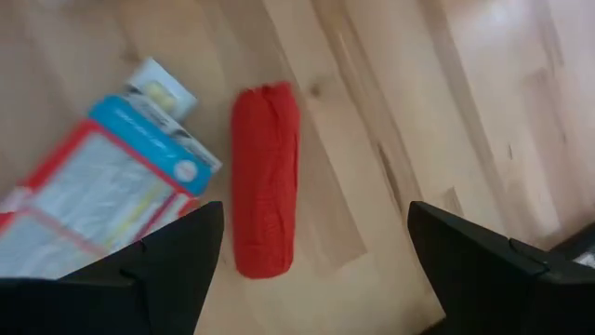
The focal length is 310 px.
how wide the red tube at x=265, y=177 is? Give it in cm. 4.1 cm.
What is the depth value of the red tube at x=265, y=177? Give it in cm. 18.1 cm.
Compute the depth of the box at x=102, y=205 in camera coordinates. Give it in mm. 158 mm.
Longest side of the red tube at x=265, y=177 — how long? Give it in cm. 12.1 cm.
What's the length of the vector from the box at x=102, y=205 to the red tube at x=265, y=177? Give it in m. 0.087 m.
